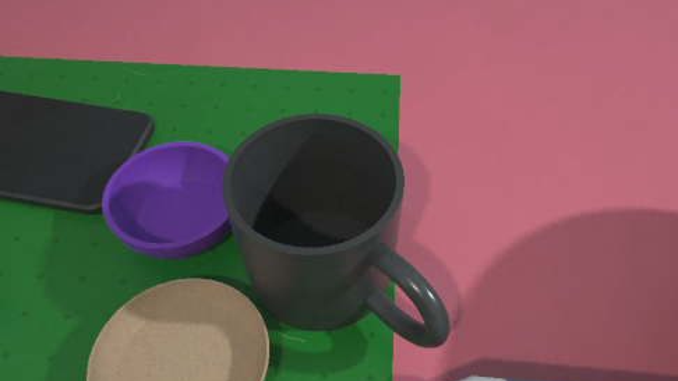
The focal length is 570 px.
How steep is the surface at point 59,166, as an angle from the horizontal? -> about 0 degrees
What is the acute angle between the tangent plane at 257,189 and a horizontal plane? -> about 89 degrees
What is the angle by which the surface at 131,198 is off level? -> about 62 degrees
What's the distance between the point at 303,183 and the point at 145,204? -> about 0.09 meters
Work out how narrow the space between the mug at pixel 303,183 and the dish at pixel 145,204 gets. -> about 0.01 meters
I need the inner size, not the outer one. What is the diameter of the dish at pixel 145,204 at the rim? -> about 0.06 meters
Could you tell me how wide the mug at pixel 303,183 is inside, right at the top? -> about 0.07 meters
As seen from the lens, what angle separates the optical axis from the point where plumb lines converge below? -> about 38 degrees
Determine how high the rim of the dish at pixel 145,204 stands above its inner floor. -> about 0.02 meters
